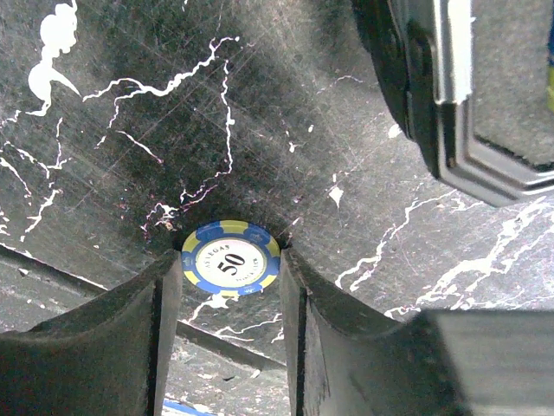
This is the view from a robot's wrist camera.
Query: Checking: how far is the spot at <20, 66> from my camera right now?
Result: 10 cm
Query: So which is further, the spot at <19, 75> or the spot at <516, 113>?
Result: the spot at <19, 75>
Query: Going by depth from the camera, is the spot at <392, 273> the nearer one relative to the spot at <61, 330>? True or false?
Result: false
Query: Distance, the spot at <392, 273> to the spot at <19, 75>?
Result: 15 cm
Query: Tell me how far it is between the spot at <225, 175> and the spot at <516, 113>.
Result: 8 cm
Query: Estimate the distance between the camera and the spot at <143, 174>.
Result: 12 cm
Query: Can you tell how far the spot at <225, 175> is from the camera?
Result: 13 cm
